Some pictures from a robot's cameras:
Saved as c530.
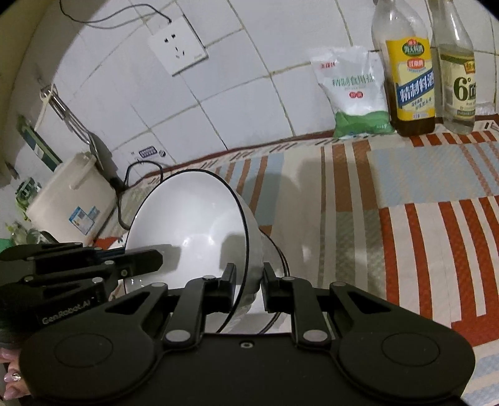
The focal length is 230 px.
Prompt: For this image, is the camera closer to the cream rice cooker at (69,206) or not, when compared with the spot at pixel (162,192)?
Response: No

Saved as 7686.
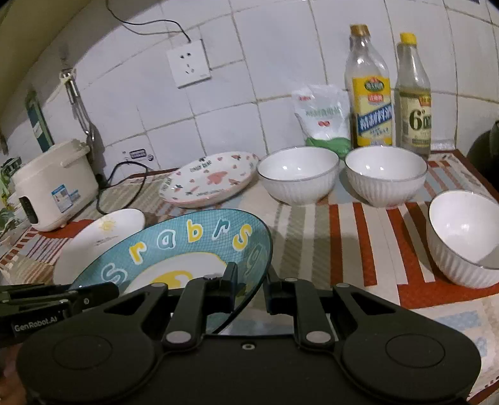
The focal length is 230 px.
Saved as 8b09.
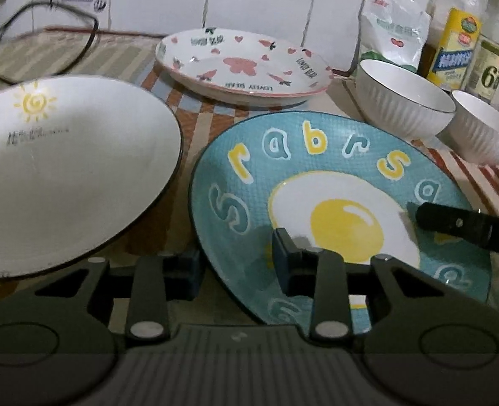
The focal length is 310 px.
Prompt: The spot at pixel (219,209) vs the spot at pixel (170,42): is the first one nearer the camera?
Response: Yes

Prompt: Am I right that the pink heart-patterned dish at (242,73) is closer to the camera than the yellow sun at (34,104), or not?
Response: No

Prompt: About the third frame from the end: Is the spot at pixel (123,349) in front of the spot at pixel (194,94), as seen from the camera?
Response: Yes

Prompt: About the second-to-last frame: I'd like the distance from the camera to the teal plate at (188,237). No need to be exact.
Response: 0.23 m

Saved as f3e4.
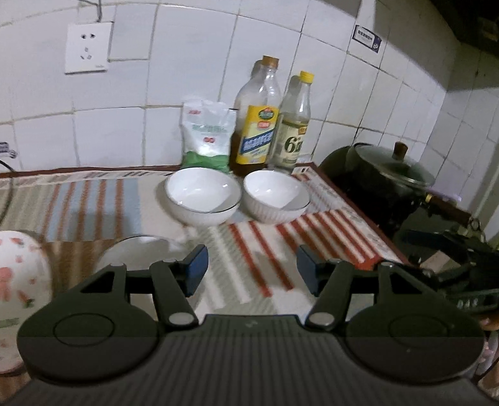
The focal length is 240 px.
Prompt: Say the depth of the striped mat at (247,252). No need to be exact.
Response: 0.36 m

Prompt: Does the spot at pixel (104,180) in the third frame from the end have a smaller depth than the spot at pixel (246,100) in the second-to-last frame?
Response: No

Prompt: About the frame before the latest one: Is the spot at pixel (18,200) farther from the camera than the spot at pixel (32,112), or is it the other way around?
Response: The spot at pixel (32,112)

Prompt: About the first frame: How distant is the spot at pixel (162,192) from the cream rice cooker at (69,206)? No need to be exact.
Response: 0.50 m

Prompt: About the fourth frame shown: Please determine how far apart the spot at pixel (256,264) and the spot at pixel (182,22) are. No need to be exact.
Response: 0.43 m

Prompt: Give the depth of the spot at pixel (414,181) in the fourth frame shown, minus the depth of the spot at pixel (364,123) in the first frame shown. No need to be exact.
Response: 0.16 m

